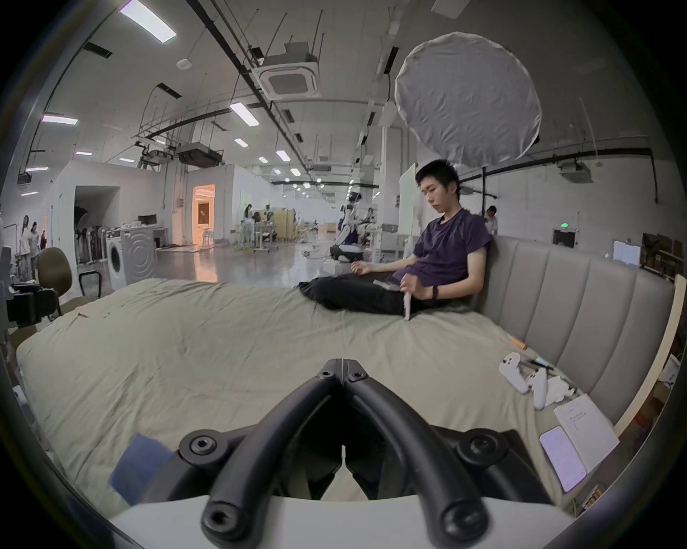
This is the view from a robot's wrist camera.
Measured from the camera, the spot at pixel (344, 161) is 280 in away.
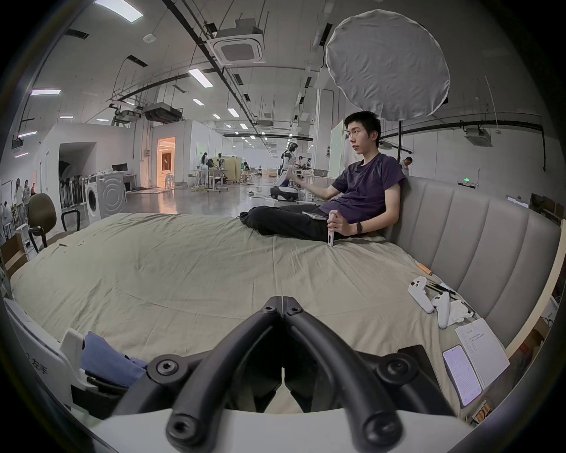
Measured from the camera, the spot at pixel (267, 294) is 16 in away.
